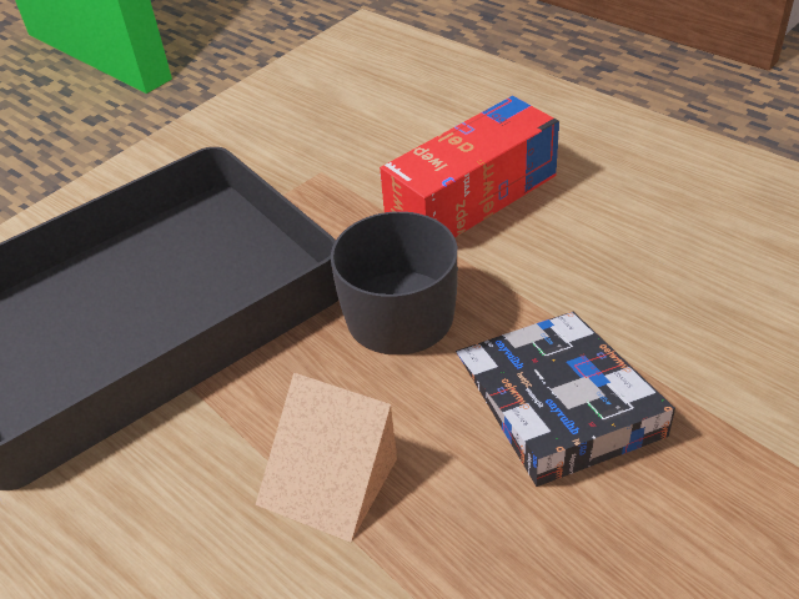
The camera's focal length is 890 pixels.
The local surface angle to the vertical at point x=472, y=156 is 90 degrees.
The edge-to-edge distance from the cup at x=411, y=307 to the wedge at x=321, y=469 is 74 mm.
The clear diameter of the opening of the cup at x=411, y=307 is 85 mm.
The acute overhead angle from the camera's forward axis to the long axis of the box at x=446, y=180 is 55 degrees.
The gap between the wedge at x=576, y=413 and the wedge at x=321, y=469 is 72 mm.
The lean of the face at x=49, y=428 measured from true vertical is 0 degrees.
